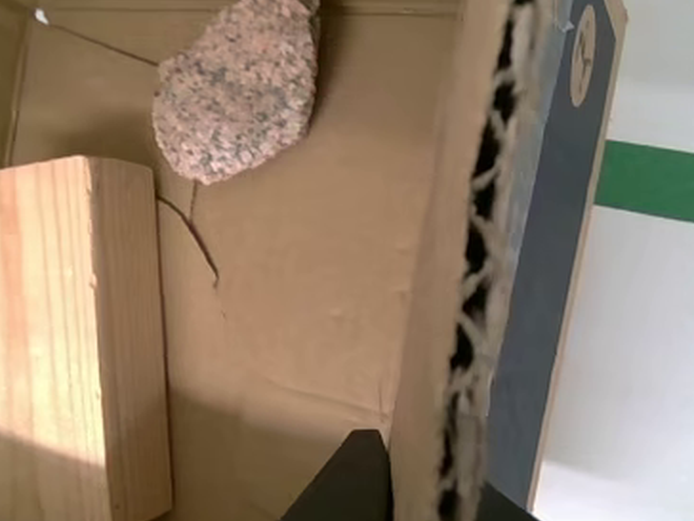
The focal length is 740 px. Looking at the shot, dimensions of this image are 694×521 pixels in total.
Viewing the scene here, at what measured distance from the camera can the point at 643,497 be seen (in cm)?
23.2

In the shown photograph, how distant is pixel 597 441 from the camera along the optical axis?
0.796ft

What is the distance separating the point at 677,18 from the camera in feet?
0.782

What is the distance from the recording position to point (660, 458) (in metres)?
0.232

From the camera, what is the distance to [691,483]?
0.227 m

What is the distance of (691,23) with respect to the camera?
0.235m

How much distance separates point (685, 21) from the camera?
0.237 metres

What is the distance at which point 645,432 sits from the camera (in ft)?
0.770

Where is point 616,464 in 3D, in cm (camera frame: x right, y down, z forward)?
(8.8, 6.6, 23.8)

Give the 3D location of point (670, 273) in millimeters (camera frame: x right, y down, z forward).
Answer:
(102, 4, 236)

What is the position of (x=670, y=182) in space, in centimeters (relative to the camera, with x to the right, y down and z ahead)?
(10.2, -2.4, 23.8)

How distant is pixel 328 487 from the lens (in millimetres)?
82
